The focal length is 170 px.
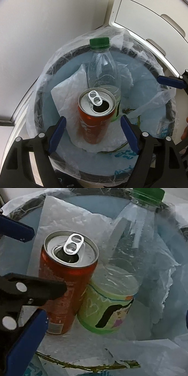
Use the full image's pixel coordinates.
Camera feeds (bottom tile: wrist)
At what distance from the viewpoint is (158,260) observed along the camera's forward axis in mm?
178

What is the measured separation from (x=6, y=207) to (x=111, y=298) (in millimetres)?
163

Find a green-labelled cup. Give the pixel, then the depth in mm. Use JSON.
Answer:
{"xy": [107, 305], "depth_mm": 194}

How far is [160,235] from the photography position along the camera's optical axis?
0.560 feet

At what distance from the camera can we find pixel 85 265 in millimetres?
155

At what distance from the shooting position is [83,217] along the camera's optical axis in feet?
0.600

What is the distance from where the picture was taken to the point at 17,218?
6.94 inches

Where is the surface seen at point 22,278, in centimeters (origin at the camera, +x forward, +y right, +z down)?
(10.1, -4.5, -0.2)

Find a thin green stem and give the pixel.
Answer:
(92, 369)

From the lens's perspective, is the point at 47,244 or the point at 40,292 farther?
the point at 47,244

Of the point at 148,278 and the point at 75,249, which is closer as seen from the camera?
the point at 75,249

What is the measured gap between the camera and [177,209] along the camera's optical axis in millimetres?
153

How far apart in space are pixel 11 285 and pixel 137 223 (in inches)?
5.18

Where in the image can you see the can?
(68, 280)

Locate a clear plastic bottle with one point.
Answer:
(132, 235)

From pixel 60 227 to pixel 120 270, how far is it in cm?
8.3

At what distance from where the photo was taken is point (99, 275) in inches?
7.44

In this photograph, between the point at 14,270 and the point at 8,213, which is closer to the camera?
the point at 8,213

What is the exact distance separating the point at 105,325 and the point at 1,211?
0.176m

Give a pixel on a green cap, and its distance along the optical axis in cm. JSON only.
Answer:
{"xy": [147, 192], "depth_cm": 14.1}

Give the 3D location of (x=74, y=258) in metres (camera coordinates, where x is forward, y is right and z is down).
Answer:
(0.157, -0.019, -0.022)

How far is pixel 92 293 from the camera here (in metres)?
0.194
